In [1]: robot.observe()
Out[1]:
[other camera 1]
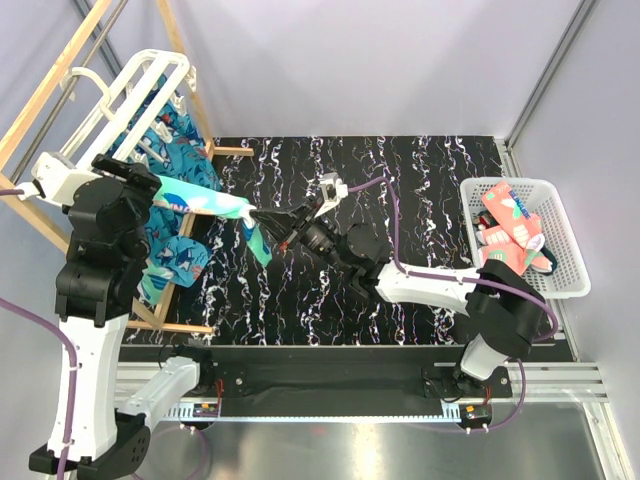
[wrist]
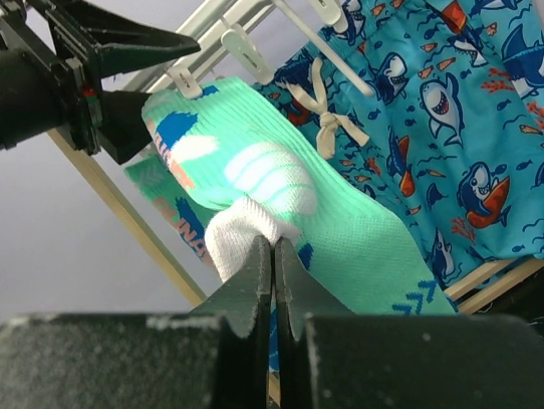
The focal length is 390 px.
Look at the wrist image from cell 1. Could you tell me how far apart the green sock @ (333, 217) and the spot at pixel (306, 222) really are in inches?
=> 0.6 inches.
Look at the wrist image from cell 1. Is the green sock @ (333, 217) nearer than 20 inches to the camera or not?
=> Yes.
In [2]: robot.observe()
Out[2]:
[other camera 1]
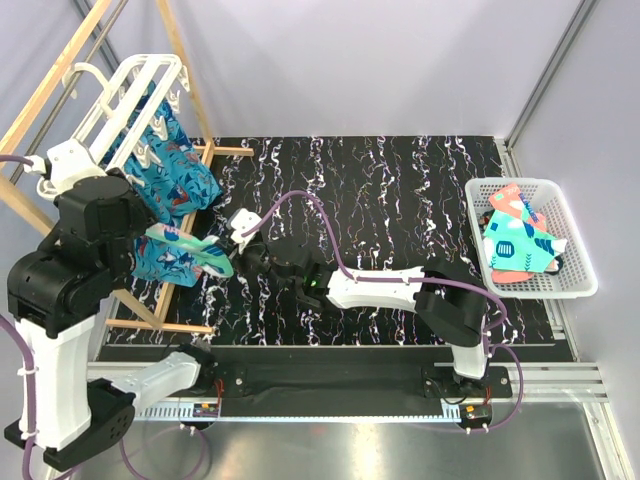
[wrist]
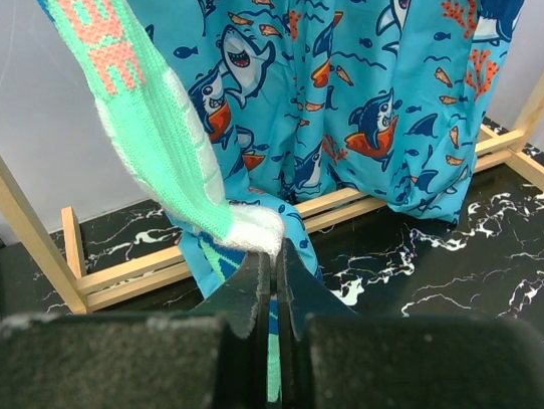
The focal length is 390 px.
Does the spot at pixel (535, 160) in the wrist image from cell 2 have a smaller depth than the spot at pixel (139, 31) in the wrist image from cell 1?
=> No.
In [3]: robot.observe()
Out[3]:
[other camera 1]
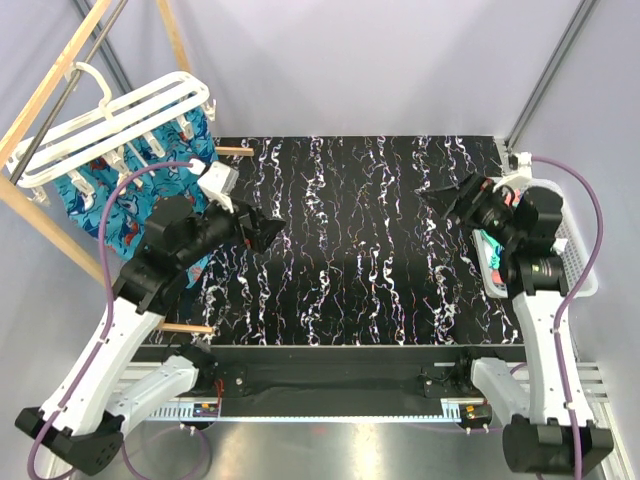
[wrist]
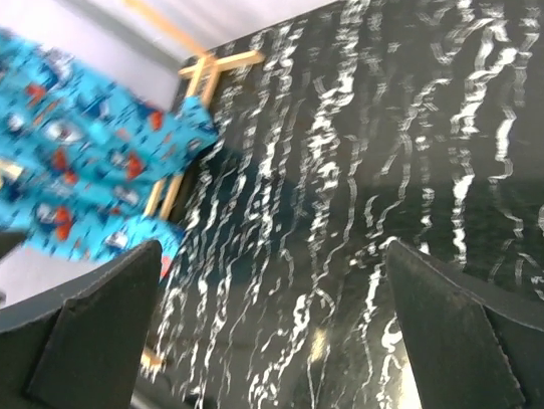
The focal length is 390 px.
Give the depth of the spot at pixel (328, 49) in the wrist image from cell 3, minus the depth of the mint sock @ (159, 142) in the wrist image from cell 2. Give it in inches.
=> 21.0 inches.
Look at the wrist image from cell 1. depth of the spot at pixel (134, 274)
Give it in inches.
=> 24.3 inches.
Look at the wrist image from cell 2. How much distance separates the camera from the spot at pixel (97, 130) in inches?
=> 18.4 inches.
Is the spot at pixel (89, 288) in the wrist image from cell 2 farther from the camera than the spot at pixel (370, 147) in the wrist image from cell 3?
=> No.
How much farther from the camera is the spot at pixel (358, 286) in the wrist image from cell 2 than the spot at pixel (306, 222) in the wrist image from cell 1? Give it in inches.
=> 10.2 inches.
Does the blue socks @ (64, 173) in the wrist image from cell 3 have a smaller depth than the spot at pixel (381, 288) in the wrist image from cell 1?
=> No.
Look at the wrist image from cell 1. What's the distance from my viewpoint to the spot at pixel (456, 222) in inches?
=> 18.3 inches.
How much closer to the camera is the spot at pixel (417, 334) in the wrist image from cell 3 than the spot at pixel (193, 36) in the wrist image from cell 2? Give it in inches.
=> 7.7 inches.
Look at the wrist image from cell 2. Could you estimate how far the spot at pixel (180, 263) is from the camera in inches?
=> 16.1 inches.
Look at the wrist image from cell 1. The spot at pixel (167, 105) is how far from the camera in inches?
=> 11.2 inches.
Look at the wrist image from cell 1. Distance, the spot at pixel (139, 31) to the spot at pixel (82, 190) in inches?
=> 13.6 inches.
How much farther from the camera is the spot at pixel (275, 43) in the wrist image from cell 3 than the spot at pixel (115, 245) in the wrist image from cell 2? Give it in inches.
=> 11.8 inches.
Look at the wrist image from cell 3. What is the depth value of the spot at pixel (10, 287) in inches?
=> 31.1 inches.
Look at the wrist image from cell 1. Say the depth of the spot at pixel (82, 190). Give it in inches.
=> 21.9 inches.
